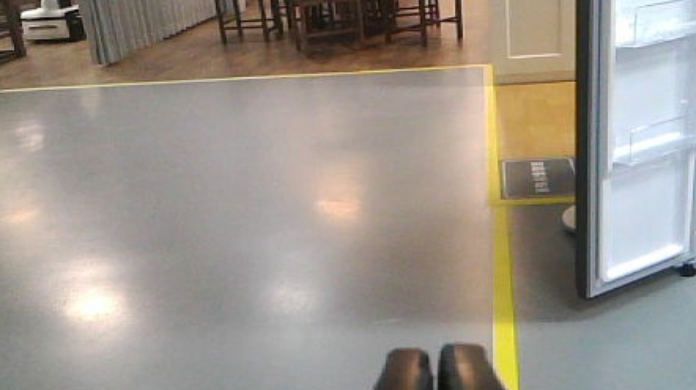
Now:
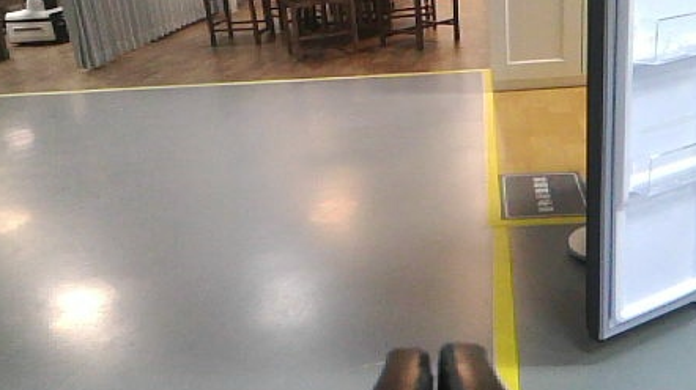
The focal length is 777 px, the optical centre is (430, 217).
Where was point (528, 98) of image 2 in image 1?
[527, 91]
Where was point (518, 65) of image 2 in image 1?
[518, 59]
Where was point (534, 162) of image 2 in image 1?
[532, 149]
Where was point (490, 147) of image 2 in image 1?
[490, 135]
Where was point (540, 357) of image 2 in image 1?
[535, 315]
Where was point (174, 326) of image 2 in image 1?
[199, 292]
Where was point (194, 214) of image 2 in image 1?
[213, 196]
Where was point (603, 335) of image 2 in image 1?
[591, 293]
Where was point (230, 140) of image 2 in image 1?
[243, 130]
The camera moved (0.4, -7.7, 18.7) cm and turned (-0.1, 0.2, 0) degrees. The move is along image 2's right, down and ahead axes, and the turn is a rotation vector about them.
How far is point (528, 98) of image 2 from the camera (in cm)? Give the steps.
Match in image 1: (527, 91)
Lens distortion: small
With the camera's turn undone = (527, 91) rotated by (0.1, -0.2, 0) degrees = (524, 90)
Shift in y = 90 − 98 = -8 px, too small to triangulate
Estimated depth ≈ 401.1 cm
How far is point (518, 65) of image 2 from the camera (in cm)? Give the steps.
Match in image 1: (518, 59)
Lens distortion: small
With the camera's turn undone = (518, 59) rotated by (0.1, -0.2, 0) degrees = (515, 58)
Shift in y = 58 − 65 = -7 px, too small to triangulate
Estimated depth ≈ 431.3 cm
